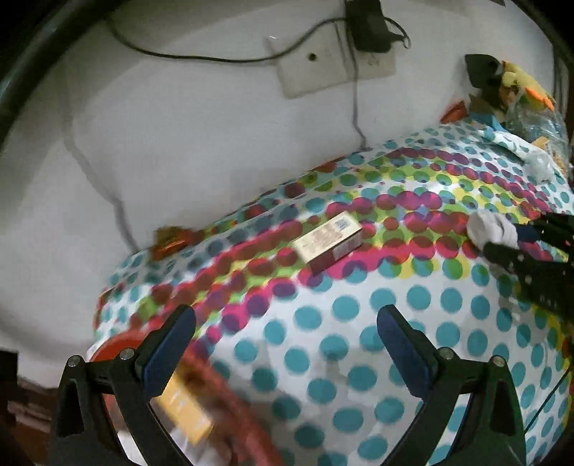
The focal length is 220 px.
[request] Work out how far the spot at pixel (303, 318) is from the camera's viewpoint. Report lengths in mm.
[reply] Maybe 189 millimeters.
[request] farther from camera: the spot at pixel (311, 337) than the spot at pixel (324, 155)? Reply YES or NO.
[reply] NO
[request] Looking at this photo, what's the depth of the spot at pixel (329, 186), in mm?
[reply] That's 278 millimeters.
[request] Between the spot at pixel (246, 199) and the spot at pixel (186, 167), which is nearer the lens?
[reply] That's the spot at pixel (186, 167).
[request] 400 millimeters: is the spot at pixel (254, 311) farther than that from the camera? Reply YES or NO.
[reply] NO
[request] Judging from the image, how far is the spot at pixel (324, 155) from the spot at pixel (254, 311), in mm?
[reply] It comes to 228 millimeters.
